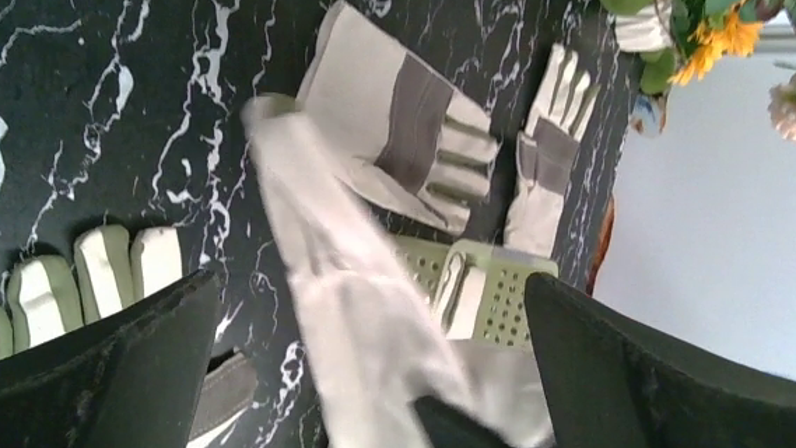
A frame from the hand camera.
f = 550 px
Depth-wise, along the approach, the glove near (407, 137) lies in front of the fingers by eleven inches.
The left/right gap between the gripper fingers and the glove near (407, 137) measures one inch right.
